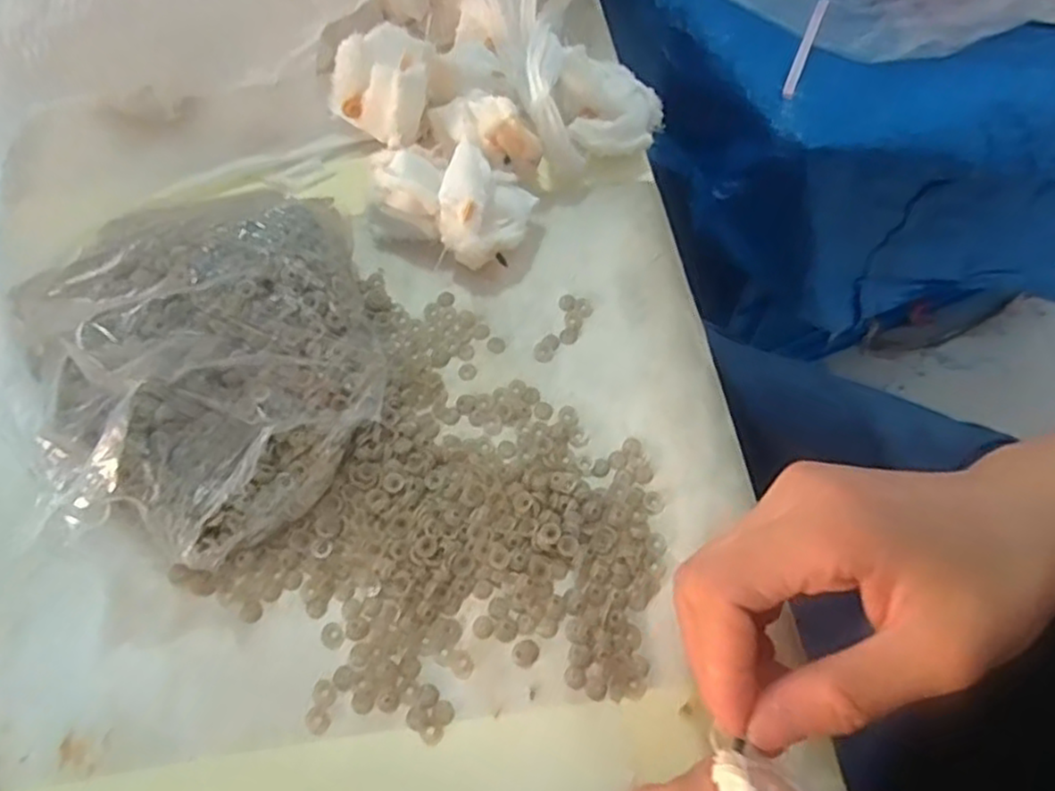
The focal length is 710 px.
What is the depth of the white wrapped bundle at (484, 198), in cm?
36.6
